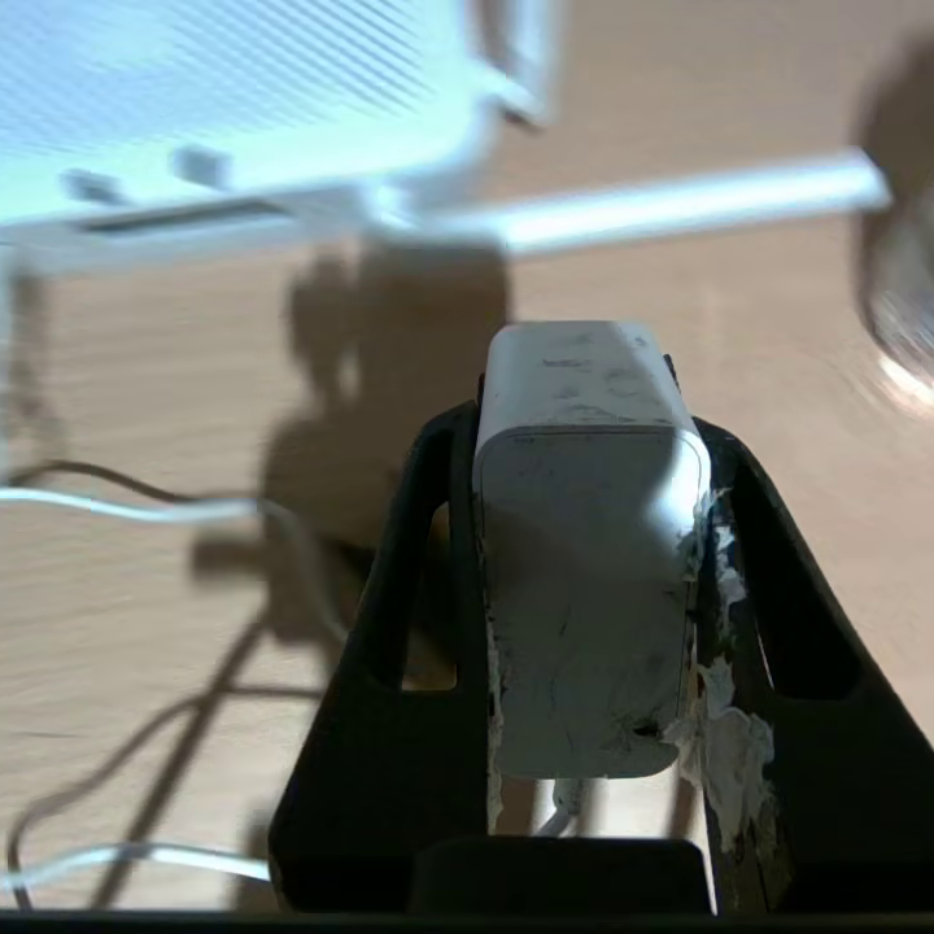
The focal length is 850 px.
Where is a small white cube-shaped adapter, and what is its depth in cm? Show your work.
Pixel: (589, 468)
Endpoints: (483, 550), (701, 550)
Span in pixels = 701 - 483 = 218 px
True span ≈ 2.7 cm
Distance = focal length × true span / span in pixels = 850 × 2.7 / 218 = 10.5 cm
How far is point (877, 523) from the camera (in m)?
0.26
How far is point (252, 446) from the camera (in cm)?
24.8
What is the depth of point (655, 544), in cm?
10.4
